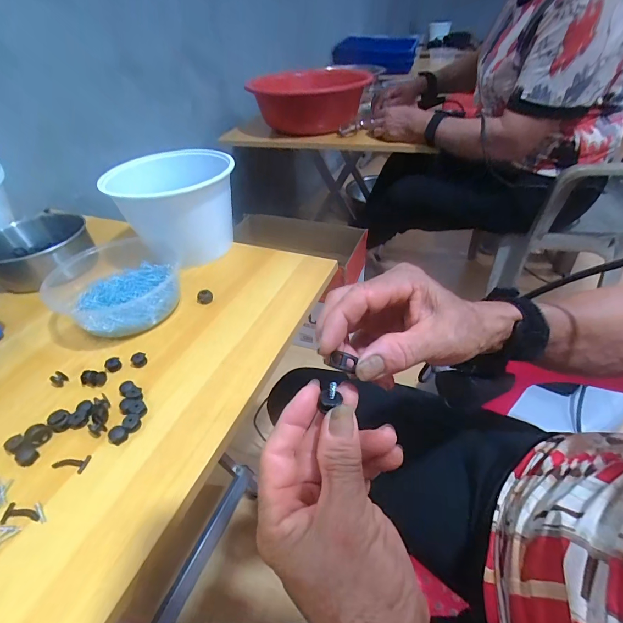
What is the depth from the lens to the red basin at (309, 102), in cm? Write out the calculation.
Edges: (246, 90), (374, 76)
Physical span parallel to the image plane ~ 36.1 cm
Span in the image = sqrt((374 - 246)**2 + (90 - 76)**2) = 129 px
Focal length ~ 340 px
Depth = focal length * physical span / span in the image = 340 * 36.1 / 129 = 95.1 cm
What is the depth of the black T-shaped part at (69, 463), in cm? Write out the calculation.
Edges: (51, 465), (90, 459)
Physical span parallel to the image plane ~ 3.2 cm
Span in the image = sqrt((90 - 51)**2 + (465 - 459)**2) = 39 px
Depth = focal length * physical span / span in the image = 340 * 3.2 / 39 = 27.9 cm
